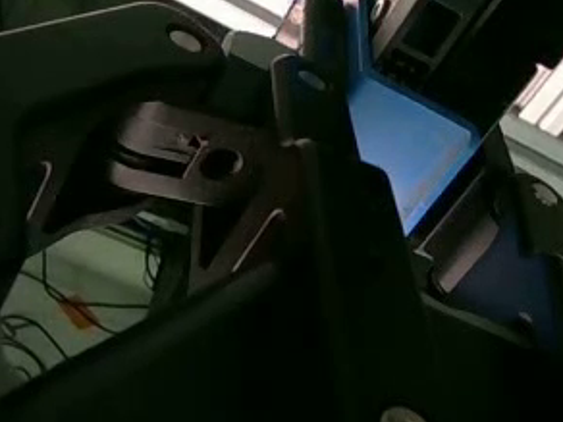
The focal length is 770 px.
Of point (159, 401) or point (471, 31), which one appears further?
point (471, 31)

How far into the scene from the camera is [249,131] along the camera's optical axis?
11.0 cm

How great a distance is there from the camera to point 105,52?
0.323 feet

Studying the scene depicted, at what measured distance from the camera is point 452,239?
0.130 m

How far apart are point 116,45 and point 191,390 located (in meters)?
0.051

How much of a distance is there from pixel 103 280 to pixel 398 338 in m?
1.481

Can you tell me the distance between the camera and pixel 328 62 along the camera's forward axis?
12.6cm

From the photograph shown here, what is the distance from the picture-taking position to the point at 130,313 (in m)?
1.552

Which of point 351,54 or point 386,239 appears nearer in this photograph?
point 386,239

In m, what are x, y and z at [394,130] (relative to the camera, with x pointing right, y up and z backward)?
(0.020, 0.014, -0.132)

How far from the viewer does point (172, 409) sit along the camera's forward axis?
0.222 ft

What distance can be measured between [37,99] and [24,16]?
1.357 metres

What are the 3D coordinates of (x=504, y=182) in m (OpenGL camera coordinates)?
(0.038, 0.005, -0.127)

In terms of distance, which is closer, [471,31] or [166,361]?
[166,361]

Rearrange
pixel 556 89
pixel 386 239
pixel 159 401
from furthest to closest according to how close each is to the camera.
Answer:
pixel 556 89
pixel 386 239
pixel 159 401

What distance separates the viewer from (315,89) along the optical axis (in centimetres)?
11.2

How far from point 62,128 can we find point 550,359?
64 millimetres

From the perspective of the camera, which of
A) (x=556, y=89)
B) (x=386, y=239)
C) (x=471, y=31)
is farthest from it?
(x=556, y=89)

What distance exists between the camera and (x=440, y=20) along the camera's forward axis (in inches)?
4.90

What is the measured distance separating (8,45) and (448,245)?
0.077 meters

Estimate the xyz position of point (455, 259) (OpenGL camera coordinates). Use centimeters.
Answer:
(2.9, -0.8, -12.7)

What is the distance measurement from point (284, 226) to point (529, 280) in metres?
0.037

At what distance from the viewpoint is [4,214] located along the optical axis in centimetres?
7.4
